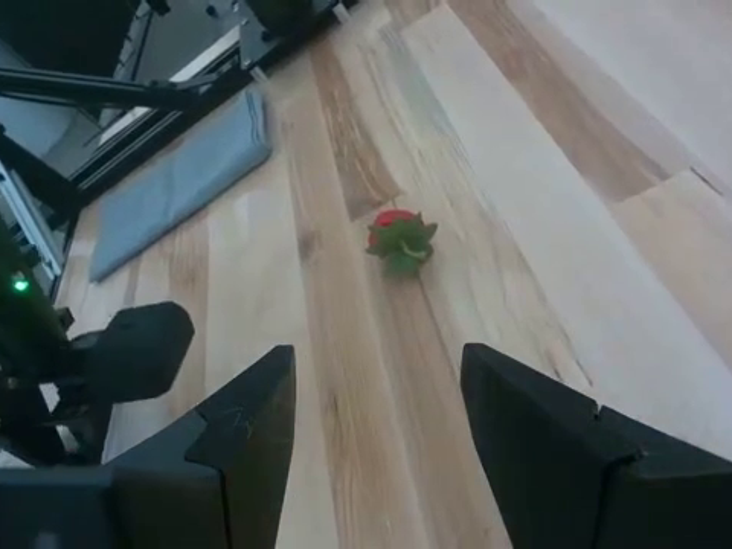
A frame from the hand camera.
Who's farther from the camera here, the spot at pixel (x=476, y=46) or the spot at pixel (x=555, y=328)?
the spot at pixel (x=476, y=46)
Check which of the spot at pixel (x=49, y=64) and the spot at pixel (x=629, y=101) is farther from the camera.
the spot at pixel (x=49, y=64)
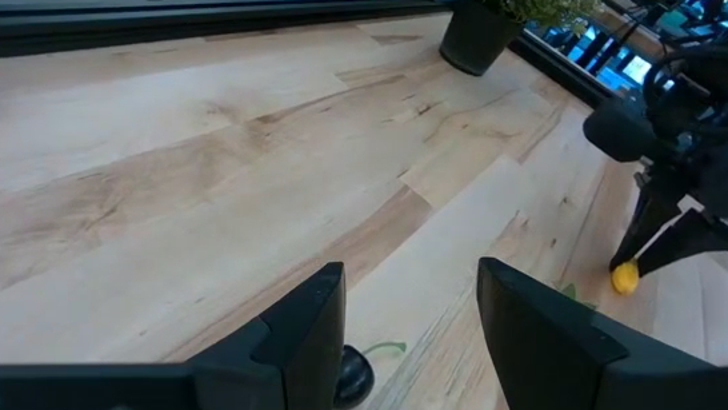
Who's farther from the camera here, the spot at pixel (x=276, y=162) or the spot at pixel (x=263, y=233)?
the spot at pixel (x=276, y=162)
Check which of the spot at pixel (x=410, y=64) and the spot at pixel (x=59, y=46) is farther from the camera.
the spot at pixel (x=410, y=64)
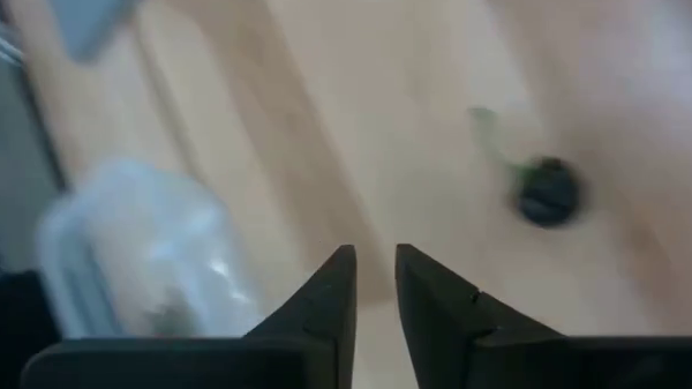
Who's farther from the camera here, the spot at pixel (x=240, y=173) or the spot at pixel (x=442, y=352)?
the spot at pixel (x=240, y=173)
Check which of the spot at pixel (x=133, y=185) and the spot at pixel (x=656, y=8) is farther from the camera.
the spot at pixel (x=133, y=185)
